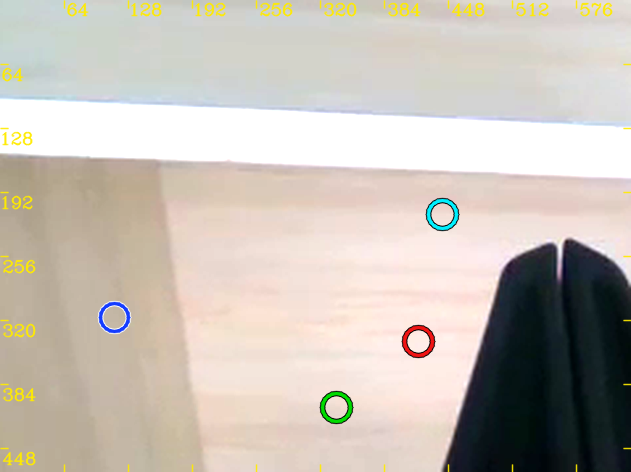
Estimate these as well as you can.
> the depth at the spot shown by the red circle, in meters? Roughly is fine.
0.89 m.
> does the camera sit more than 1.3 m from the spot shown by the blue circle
No.
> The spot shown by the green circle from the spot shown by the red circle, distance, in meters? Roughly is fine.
0.12 m.
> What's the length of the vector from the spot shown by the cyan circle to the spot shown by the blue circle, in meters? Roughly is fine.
0.31 m.
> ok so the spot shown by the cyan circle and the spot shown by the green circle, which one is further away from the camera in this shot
The spot shown by the green circle.
